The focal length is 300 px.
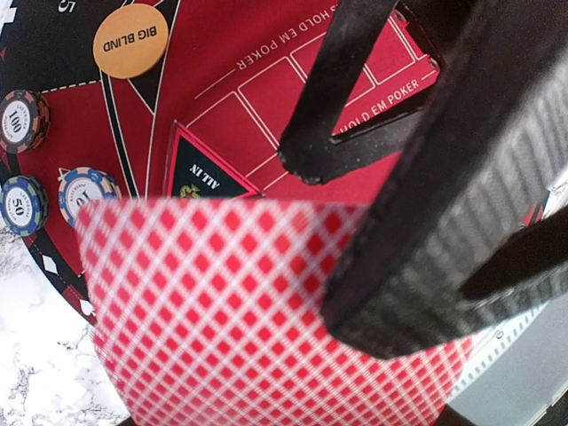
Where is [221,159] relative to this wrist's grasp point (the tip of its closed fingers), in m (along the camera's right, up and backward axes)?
(-0.041, 0.088, -0.076)

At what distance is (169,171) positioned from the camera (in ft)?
0.533

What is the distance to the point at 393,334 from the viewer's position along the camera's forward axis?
3.2 centimetres

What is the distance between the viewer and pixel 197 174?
0.166 m

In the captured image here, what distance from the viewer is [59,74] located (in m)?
0.137

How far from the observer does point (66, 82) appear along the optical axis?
0.458ft

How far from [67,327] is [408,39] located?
0.330m

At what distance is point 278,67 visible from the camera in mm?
160

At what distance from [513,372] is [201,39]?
49.8 centimetres

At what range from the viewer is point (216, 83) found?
158mm

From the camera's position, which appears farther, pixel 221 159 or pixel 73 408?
pixel 73 408

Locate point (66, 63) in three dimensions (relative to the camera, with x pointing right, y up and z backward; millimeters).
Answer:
(-142, 99, -136)

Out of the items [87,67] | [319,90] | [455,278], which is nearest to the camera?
[455,278]

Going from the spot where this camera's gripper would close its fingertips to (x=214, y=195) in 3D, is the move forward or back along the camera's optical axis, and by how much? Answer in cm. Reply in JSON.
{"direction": "forward", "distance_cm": 7.7}

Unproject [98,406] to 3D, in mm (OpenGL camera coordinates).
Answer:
(-185, -182, -210)

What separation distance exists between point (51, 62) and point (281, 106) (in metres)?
0.158

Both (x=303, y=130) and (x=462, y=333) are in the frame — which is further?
(x=303, y=130)

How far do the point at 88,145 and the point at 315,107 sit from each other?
0.154 meters

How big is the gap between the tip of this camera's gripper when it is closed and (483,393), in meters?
0.368

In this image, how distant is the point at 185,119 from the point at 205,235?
0.145 metres

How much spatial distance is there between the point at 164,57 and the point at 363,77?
0.397ft

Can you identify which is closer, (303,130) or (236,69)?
(303,130)

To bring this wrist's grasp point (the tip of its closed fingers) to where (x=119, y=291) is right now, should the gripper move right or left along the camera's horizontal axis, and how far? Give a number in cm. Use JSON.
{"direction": "left", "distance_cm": 2.6}

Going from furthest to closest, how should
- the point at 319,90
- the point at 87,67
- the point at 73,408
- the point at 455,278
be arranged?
the point at 73,408 > the point at 87,67 > the point at 319,90 > the point at 455,278

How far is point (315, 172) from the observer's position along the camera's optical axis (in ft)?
0.276

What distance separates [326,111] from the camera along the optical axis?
75mm

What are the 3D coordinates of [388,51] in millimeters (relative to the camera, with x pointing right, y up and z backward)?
(64, 108, -166)
